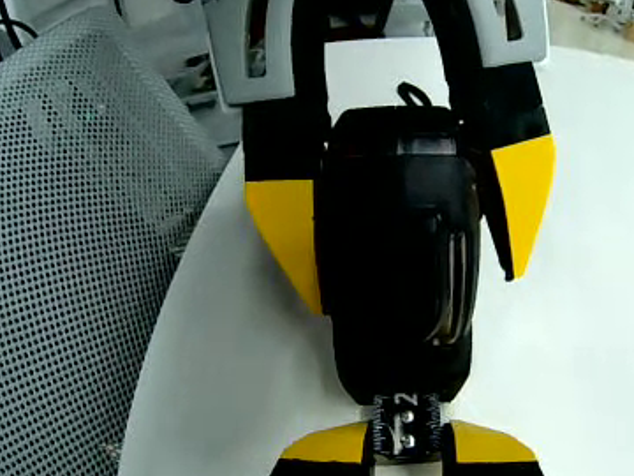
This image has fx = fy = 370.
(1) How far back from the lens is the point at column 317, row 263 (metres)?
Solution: 0.115m or so.
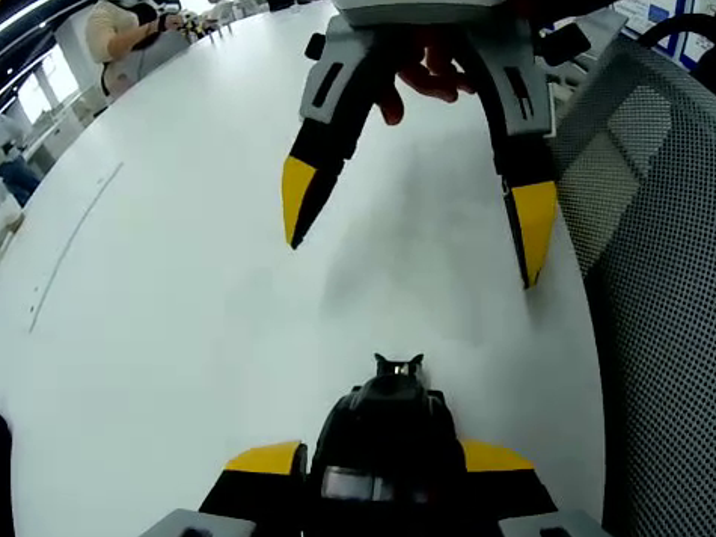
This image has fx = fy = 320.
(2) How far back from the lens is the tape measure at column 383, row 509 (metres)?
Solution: 0.062m or so.
